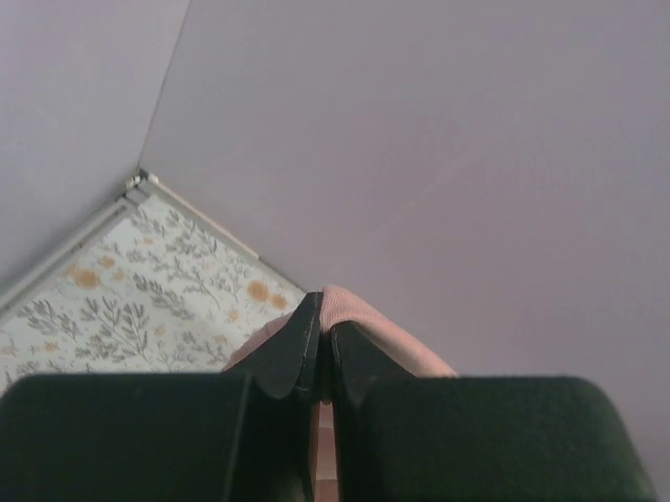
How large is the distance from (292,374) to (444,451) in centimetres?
5.1

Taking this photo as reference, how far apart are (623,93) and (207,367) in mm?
603

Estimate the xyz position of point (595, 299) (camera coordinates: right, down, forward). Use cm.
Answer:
(38.9, 6.5, 58.9)

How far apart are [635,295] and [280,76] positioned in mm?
567

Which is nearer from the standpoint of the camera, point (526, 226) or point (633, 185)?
point (633, 185)

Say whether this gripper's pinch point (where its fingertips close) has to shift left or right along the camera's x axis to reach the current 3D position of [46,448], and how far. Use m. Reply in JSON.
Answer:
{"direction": "left", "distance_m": 0.020}

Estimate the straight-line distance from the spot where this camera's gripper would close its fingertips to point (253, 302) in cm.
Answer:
55.0

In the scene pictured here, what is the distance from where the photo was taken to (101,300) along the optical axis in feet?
1.818

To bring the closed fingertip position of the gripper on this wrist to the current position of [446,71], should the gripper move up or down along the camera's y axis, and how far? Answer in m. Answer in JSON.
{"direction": "up", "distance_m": 0.224}

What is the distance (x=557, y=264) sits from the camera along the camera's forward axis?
571 mm

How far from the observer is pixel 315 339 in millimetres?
100

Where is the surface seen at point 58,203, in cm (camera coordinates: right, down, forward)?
(-33.7, -6.5, 51.0)

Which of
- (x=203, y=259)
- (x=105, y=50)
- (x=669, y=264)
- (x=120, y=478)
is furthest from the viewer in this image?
(x=203, y=259)

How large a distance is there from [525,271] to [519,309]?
0.078 meters

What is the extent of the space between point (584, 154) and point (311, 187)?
0.354m

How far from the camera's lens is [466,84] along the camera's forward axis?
0.460m

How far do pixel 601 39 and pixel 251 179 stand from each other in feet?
1.537

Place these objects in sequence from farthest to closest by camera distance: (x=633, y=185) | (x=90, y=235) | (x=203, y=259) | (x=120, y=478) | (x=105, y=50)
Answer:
(x=203, y=259) → (x=90, y=235) → (x=633, y=185) → (x=105, y=50) → (x=120, y=478)

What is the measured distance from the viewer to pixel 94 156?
52.4 cm

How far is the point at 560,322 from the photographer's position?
63.5 cm

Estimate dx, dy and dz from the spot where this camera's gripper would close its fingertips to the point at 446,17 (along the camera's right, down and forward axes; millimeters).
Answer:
(126, -266, 275)

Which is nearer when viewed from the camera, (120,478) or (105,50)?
(120,478)

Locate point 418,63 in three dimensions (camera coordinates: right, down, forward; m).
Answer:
(0.103, -0.216, 0.460)

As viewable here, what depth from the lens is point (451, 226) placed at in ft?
1.921

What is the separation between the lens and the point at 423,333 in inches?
29.49

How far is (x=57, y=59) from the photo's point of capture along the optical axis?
0.340 meters

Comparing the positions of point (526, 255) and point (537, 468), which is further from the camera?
point (526, 255)
